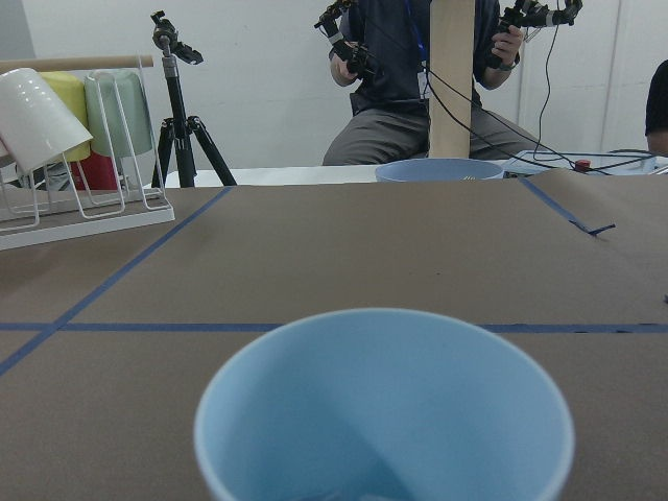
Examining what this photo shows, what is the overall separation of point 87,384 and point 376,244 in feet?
0.864

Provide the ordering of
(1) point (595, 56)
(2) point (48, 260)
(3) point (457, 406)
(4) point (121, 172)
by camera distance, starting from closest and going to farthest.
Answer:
(3) point (457, 406)
(2) point (48, 260)
(4) point (121, 172)
(1) point (595, 56)

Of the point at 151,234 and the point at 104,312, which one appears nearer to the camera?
the point at 104,312

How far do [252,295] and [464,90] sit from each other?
997 millimetres

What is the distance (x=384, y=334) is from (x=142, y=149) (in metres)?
0.509

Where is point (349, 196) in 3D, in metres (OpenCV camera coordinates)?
(0.018, -0.072, 0.614)

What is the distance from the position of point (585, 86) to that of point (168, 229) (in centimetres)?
242.5

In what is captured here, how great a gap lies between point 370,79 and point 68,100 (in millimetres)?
1258

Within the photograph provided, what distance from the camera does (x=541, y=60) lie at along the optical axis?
232.8 centimetres

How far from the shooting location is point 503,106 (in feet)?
7.928

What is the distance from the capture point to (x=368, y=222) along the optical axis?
0.508 meters

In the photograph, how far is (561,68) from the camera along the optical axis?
233.2 cm

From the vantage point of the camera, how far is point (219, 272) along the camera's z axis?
40.1cm

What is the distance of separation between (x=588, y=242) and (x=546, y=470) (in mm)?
372

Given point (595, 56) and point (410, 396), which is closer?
point (410, 396)

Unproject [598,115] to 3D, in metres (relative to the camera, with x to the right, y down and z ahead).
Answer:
(1.299, -0.679, 2.384)

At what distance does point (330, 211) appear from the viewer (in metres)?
0.557

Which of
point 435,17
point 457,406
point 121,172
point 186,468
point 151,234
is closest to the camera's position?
point 457,406

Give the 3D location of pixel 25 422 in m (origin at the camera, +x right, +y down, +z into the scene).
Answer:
(-0.152, 0.083, 0.237)

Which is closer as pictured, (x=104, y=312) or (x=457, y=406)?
(x=457, y=406)

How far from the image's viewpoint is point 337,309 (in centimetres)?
33.1

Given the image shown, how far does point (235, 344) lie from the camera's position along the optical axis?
0.294 meters

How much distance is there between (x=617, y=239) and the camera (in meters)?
0.427
